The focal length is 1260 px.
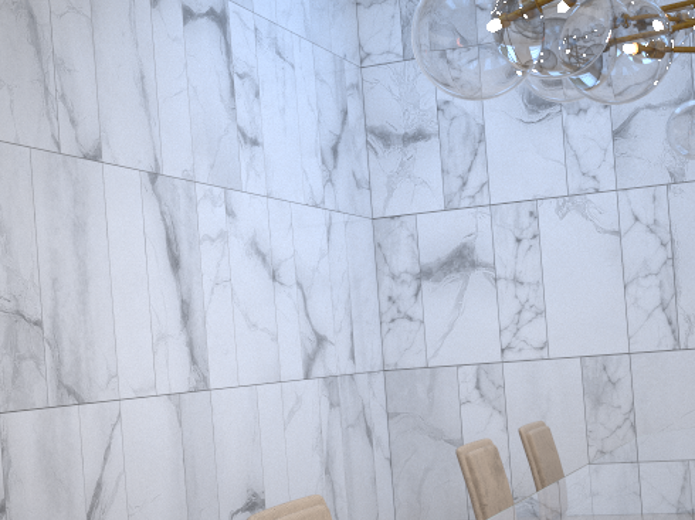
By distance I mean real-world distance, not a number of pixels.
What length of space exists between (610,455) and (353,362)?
4052mm

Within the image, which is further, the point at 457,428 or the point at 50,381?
the point at 457,428

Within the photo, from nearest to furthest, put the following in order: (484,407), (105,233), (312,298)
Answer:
(105,233) < (312,298) < (484,407)

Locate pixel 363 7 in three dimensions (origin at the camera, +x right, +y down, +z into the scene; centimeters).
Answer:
(14, -207, 1048)

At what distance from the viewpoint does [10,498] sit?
18.5 ft

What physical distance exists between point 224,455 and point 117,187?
6.00 feet

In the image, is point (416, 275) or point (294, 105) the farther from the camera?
point (416, 275)

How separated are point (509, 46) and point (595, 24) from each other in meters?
0.35

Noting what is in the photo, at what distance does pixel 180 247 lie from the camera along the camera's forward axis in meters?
7.34

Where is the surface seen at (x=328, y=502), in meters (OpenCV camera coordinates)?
(-0.14, 1.74, 8.95)

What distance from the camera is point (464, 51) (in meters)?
2.61

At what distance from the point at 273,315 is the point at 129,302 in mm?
1788

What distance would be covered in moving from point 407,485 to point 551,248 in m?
2.24

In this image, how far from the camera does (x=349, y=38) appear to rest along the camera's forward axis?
10.3 meters

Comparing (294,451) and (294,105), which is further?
(294,105)

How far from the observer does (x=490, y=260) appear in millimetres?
9975

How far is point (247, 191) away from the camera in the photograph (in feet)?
27.0

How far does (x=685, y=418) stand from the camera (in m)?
9.35

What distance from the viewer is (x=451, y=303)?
1008 cm

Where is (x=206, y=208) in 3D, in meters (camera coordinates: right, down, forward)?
(-0.86, -0.31, 7.68)

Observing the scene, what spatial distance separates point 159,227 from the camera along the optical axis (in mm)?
7134

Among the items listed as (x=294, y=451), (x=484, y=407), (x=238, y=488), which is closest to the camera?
(x=238, y=488)

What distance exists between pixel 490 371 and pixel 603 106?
2.23 meters
